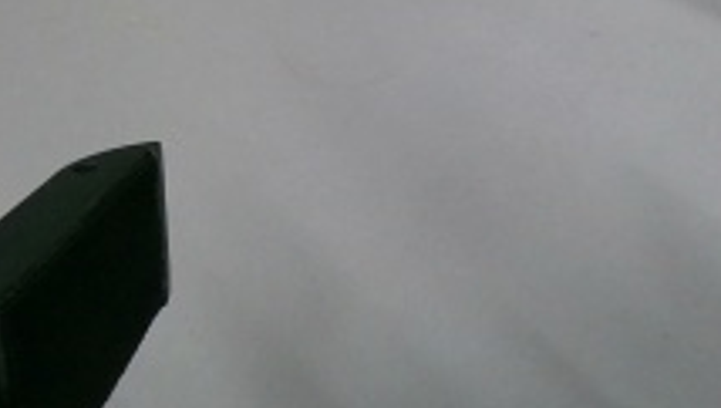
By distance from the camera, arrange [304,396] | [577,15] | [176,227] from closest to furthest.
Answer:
[304,396] → [176,227] → [577,15]

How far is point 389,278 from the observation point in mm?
144

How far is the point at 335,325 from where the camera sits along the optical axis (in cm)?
14.0

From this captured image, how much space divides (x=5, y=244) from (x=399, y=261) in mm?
87

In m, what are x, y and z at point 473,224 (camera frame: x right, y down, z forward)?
(0.023, 0.004, 0.149)

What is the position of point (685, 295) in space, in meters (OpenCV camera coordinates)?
(0.060, 0.017, 0.136)

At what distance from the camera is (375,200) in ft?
0.51

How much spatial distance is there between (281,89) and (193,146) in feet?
0.08

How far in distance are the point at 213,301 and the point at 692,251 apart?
9.3 cm

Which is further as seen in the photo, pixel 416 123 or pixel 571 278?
pixel 416 123

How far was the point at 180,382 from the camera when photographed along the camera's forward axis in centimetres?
13.8

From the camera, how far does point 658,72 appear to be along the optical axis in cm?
16.6

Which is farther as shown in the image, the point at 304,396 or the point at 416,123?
the point at 416,123

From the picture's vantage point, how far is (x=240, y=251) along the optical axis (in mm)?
152

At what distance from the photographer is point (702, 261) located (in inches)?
5.47

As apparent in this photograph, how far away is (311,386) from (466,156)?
0.190 feet

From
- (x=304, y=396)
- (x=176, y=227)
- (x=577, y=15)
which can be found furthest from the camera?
(x=577, y=15)

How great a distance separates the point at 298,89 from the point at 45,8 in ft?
0.27

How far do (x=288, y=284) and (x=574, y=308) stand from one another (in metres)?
0.06

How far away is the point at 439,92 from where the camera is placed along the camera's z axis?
16.9 centimetres

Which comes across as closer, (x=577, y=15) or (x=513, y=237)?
(x=513, y=237)

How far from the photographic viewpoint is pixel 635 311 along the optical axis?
135mm

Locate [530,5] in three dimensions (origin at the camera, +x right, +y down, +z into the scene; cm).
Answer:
(4.4, -5.1, 18.2)
